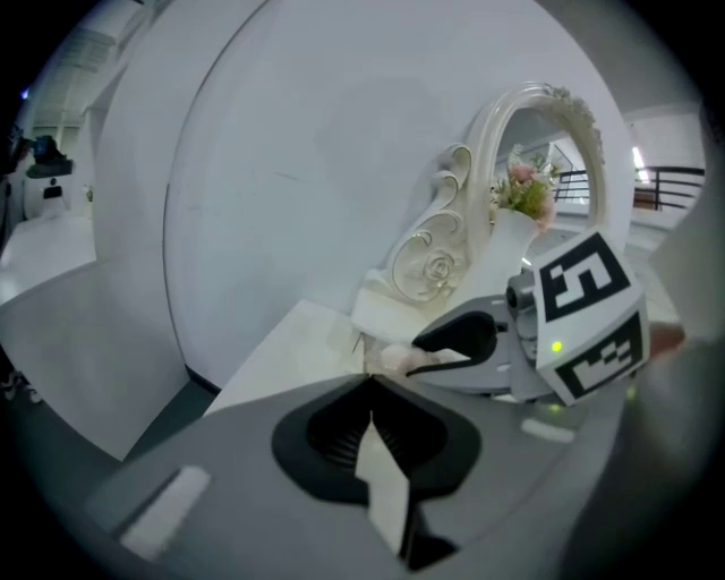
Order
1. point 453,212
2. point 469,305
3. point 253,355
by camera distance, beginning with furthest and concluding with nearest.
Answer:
point 453,212 > point 253,355 > point 469,305

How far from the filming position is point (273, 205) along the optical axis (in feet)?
1.060

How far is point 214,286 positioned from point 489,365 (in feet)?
1.994

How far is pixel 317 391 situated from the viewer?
0.260ft

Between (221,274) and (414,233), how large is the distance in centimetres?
49.3

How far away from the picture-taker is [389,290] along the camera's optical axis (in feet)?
1.080

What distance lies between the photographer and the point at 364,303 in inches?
11.21

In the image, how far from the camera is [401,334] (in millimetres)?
242

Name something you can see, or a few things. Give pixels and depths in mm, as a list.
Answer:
- sponge (397,358): 168 mm

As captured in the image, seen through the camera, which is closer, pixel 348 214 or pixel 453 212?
pixel 453 212

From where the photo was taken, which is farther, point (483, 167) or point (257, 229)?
point (257, 229)

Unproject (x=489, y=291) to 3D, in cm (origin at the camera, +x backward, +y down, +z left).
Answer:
(-22.5, 0.4, -18.7)

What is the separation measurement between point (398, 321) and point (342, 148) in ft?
1.137

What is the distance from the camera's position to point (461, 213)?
0.273 m

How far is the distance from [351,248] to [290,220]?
0.148 metres

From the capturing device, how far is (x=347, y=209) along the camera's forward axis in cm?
32.3

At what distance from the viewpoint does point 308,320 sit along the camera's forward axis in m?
0.326

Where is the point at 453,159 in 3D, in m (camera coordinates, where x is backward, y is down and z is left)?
(-0.243, -0.235, -0.157)
